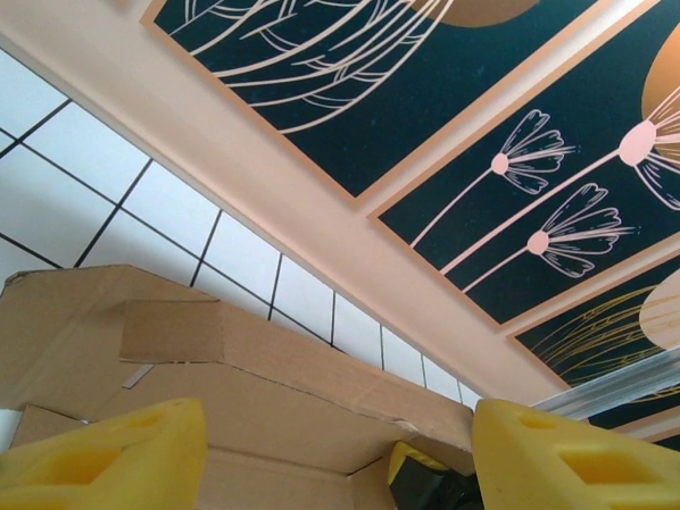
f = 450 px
Can you estimate how far the surface at column 291, row 299 is from the surface at column 341, row 17, in cm?
Answer: 32.6
How far apart, point to point, are the surface at column 198, row 267 and the surface at column 657, row 48, in cm?
Answer: 53.7
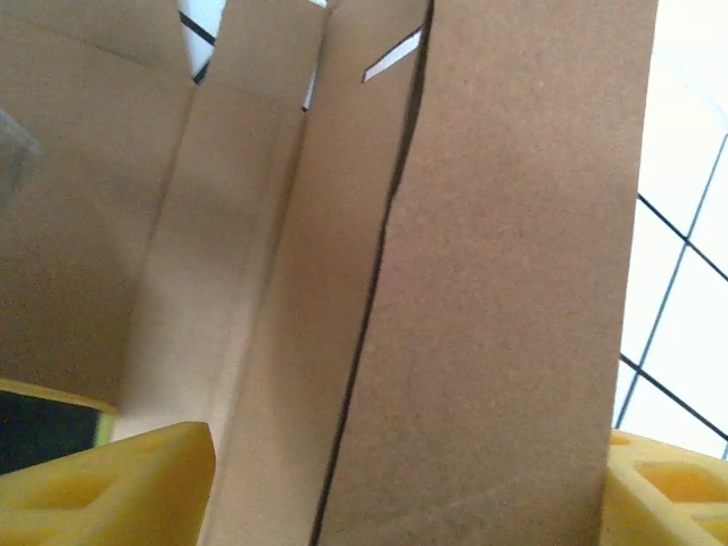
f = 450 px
Can you estimate how far the surface at column 680, row 35 is from the surface at column 498, row 33, in cm?
Answer: 34.6
How far apart, point to point, are the surface at column 230, row 69 and the surface at column 681, row 286, in cm?
Answer: 30.9
